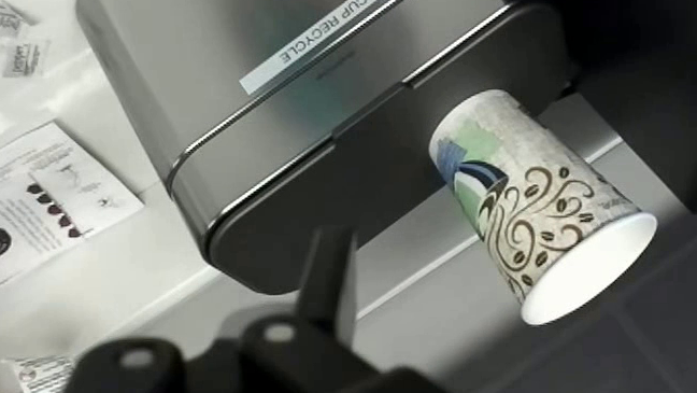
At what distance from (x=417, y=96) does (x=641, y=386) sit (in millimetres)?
289

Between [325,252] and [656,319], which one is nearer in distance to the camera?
[325,252]

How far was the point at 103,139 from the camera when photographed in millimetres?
634

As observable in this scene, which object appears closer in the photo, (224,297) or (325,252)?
(325,252)

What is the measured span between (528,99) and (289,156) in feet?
0.516

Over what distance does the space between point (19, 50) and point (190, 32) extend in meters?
0.143

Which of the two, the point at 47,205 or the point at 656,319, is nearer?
the point at 656,319

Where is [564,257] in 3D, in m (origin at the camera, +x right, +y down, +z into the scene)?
(0.106, 0.030, 0.381)

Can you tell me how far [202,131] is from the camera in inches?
17.20

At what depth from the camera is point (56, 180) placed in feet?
2.075

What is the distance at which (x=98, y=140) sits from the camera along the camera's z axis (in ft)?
2.073

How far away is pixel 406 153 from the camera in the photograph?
0.448 m

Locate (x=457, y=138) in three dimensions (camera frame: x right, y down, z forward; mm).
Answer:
(61, -32, 435)

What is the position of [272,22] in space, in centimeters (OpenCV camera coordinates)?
(-4.2, -9.9, 44.9)

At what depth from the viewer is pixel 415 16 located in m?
0.417

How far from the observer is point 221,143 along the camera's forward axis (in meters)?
0.430

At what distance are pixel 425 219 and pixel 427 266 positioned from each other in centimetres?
4.0

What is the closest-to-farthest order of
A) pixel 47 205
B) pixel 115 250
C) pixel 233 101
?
1. pixel 233 101
2. pixel 47 205
3. pixel 115 250

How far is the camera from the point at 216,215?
416 mm

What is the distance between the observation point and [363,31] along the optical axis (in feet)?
1.397

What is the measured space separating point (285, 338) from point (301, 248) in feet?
1.158

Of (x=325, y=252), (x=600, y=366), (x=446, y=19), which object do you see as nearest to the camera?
(x=325, y=252)

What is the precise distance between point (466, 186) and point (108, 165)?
0.343m
